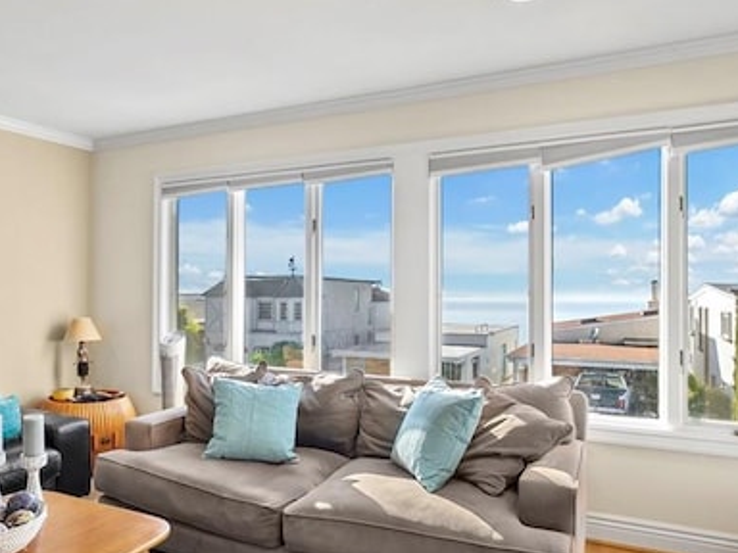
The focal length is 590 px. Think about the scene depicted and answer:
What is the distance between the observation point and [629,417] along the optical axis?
328 centimetres

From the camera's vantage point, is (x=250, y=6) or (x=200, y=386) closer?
(x=250, y=6)

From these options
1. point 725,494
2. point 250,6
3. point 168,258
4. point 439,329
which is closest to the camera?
point 250,6

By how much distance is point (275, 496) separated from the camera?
246cm

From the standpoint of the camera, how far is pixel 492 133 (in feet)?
11.4

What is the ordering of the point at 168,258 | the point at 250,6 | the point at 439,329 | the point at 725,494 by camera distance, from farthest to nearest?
the point at 168,258 → the point at 439,329 → the point at 725,494 → the point at 250,6

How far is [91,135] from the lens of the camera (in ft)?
14.6

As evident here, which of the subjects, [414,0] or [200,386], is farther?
[200,386]

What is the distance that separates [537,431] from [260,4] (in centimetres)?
214

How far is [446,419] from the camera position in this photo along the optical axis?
265 centimetres

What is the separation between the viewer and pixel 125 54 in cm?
295

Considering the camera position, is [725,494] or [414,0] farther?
[725,494]

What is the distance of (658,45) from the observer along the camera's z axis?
312 centimetres

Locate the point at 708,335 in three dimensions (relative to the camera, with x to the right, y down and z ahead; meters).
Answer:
(1.67, 0.30, 3.17)

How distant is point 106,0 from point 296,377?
2.17 metres

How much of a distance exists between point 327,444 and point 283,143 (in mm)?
2021

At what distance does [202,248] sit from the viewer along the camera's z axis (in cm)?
434

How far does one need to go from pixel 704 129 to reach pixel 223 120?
9.35 feet

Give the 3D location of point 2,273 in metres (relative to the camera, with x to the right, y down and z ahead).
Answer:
(-2.53, -0.02, 3.85)

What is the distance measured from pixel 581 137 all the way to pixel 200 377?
2.45 m

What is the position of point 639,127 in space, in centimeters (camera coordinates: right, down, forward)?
(134, -75, 319)

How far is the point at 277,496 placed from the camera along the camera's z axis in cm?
246

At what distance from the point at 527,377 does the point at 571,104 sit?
4.91 feet
